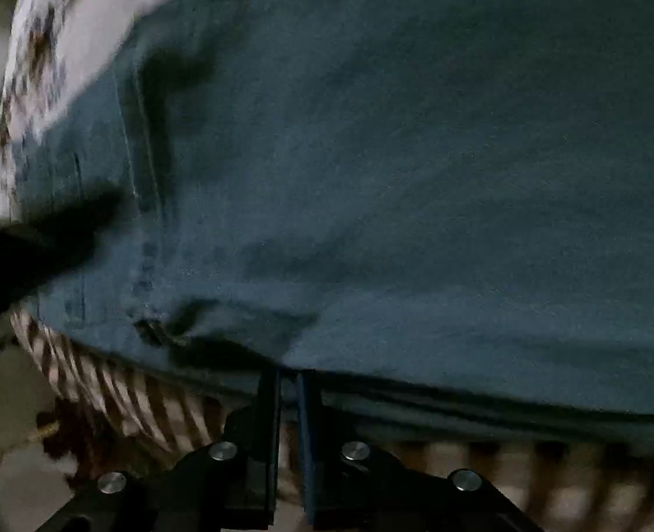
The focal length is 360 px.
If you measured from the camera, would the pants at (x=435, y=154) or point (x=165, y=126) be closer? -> the pants at (x=435, y=154)
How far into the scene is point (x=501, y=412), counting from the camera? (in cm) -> 9.1 cm
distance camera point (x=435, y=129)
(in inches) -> 3.4 in
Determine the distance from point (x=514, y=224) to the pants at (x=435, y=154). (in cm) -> 2.7 cm
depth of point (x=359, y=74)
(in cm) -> 9.3 cm
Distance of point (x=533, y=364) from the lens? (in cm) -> 8.4 cm
